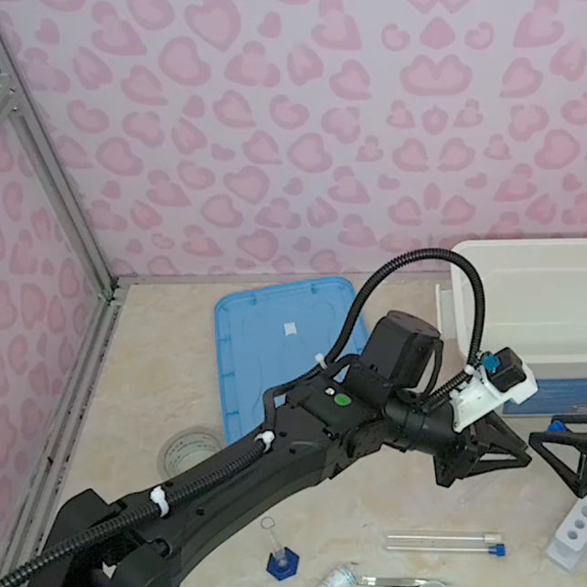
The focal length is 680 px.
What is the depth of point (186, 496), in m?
0.490
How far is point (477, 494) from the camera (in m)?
0.961
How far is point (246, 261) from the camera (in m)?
1.242
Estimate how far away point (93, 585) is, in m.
0.484
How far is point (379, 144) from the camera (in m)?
1.061
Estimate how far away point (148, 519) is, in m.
0.469
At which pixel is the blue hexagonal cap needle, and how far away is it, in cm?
(281, 563), 89.4 cm
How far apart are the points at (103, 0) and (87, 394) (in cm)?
58.2
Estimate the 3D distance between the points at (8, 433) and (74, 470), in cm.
10.7
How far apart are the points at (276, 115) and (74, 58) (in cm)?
28.3
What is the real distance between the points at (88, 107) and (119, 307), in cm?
35.4
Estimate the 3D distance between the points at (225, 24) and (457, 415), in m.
0.623
